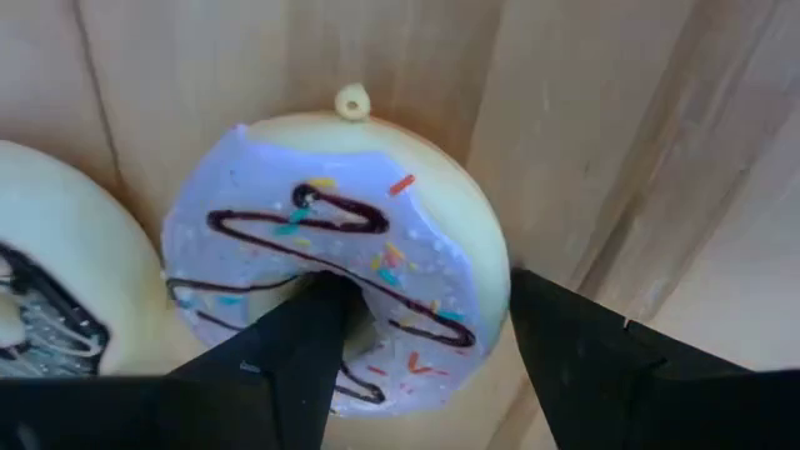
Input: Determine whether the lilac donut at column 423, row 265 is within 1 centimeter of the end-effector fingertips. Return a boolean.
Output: false
